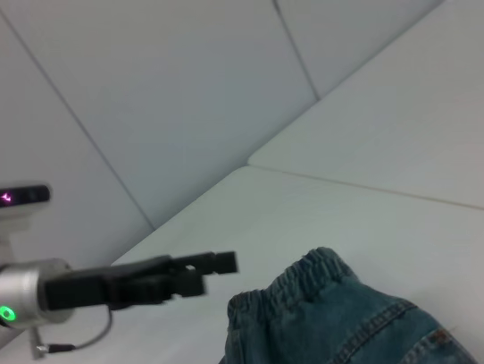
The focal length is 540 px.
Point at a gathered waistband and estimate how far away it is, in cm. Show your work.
Position in the image: (301, 282)
Endpoints: (227, 314), (342, 261)
Size in the image = √((342 − 227)² + (314 − 261)²) = 127 px
Real size ≈ 11.0 cm
Depth = focal length × real size / size in the image = 540 × 11.0 / 127 = 46.8 cm
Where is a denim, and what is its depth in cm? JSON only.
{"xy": [327, 352], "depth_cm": 41.7}
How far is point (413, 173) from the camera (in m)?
0.644
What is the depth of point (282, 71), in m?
0.969
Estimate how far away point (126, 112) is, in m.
0.856
